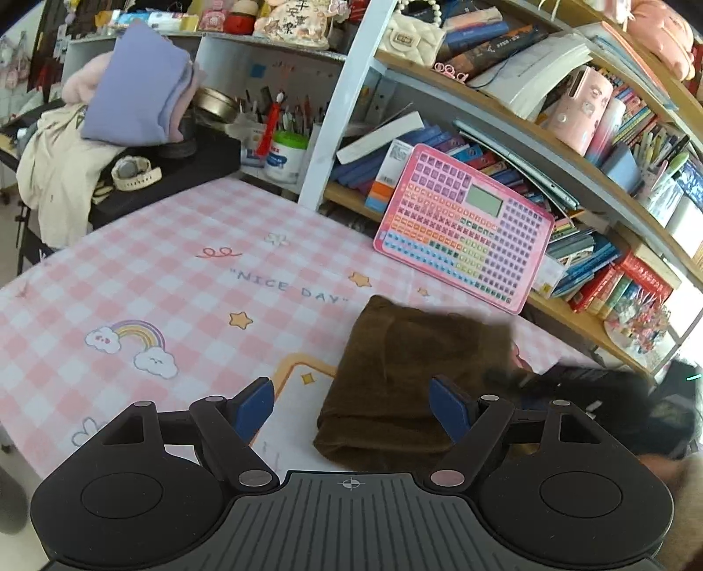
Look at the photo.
1. From the camera's point of view, is the pink keyboard toy more than 300mm away?
yep
2. Give the pixel coordinates of the pink checked tablecloth.
(176,272)
